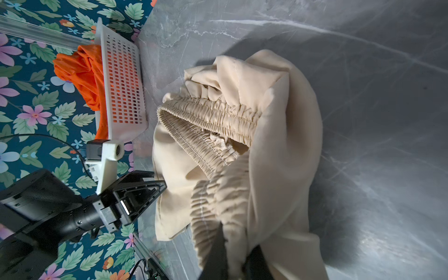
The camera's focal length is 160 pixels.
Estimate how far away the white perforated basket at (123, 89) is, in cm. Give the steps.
True span ≈ 11.1 cm
Edges: (104, 81), (140, 76)
Span in pixels = sqrt((140 - 104)^2 + (81 - 76)^2) = 36 px
Depth = focal length * true span / span in pixels = 160 * 11.1 / 36 = 49.3 cm
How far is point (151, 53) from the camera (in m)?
0.46
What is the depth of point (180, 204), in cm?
29.0
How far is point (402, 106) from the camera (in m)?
0.12
